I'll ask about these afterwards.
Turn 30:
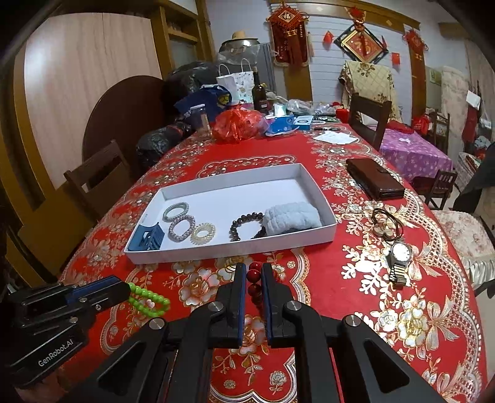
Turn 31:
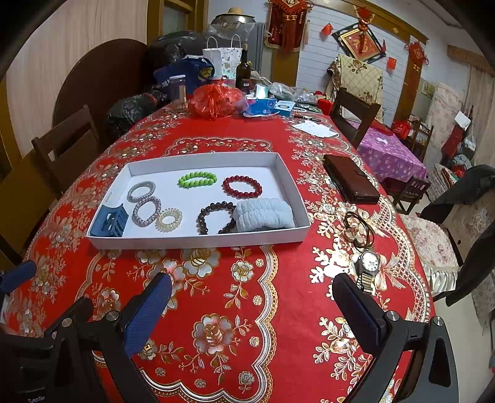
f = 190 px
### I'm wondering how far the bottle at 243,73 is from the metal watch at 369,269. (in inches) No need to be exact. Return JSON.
{"answer_in": 39}

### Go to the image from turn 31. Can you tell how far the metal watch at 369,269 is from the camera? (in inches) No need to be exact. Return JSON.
{"answer_in": 9}

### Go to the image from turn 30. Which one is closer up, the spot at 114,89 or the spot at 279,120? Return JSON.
{"answer": "spot at 279,120"}

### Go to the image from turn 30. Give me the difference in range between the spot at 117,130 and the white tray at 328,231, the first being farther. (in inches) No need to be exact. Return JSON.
{"answer_in": 25}

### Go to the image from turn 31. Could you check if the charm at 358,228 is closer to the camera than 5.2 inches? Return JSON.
{"answer": false}

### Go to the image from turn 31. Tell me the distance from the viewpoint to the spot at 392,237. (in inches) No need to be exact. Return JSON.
{"answer_in": 11}

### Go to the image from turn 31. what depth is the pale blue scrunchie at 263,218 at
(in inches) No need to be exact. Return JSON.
{"answer_in": 9}

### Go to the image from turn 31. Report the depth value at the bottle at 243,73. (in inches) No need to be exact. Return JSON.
{"answer_in": 30}

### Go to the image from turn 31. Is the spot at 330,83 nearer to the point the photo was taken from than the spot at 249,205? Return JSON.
{"answer": false}

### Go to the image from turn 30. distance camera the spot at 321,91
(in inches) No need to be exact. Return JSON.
{"answer_in": 84}

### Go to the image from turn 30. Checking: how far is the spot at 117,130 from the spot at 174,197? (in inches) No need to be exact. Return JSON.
{"answer_in": 37}

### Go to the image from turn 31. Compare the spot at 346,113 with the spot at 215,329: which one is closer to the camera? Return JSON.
{"answer": "spot at 215,329"}

